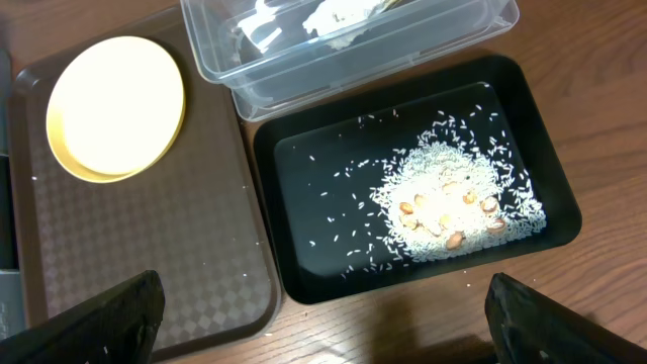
(1) Looking at this photo, what's the depth of the spot at pixel x=153, y=137 (cm)? Answer in JSON.
Solution: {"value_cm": 39.1}
(2) What's the distance to the spot at pixel x=132, y=326 from the camera position (cm)? Answer in JSON.
Solution: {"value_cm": 8.2}
(3) I need to know which of the spot at pixel x=157, y=197 and the spot at pixel x=633, y=158 is farther from the camera. Answer in JSON.
Solution: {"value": "spot at pixel x=157, y=197"}
(4) Which is closest to the camera between the spot at pixel x=166, y=83 and the spot at pixel x=539, y=24? Answer in JSON.
Solution: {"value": "spot at pixel x=539, y=24"}
(5) Any idea how far the spot at pixel x=166, y=83 is from the spot at pixel x=157, y=197 (cm)? Answer in JSON.
Solution: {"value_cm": 14.0}
